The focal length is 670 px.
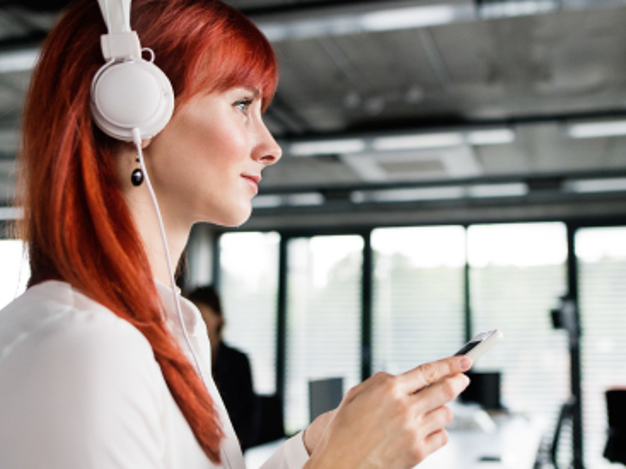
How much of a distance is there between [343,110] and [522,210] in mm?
3604

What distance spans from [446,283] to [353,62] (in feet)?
14.4

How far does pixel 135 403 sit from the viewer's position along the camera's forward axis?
25.2 inches

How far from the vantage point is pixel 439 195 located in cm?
792

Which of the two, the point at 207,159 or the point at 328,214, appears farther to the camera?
the point at 328,214

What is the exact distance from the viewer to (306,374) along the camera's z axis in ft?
28.7

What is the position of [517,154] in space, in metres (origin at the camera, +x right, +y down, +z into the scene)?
(2.04, -0.80, 6.49)

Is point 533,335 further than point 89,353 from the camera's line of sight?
Yes

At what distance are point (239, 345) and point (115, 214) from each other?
8.44 meters

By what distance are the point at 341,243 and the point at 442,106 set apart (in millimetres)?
3763

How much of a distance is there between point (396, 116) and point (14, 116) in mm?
3083

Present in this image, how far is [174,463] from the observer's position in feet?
2.41

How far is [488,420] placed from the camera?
16.9ft

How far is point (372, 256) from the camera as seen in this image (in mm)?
8722

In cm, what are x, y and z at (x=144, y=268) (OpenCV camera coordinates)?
(-20, 4, 82)

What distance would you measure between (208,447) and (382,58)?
4.02 meters

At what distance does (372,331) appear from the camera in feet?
28.0

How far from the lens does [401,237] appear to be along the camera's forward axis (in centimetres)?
864

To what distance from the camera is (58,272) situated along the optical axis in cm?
75

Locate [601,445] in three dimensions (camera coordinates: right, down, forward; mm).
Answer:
(3295, 2420, 7364)

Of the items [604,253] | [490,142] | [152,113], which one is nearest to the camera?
[152,113]

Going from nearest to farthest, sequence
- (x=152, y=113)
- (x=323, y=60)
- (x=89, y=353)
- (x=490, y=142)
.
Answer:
(x=89, y=353)
(x=152, y=113)
(x=323, y=60)
(x=490, y=142)
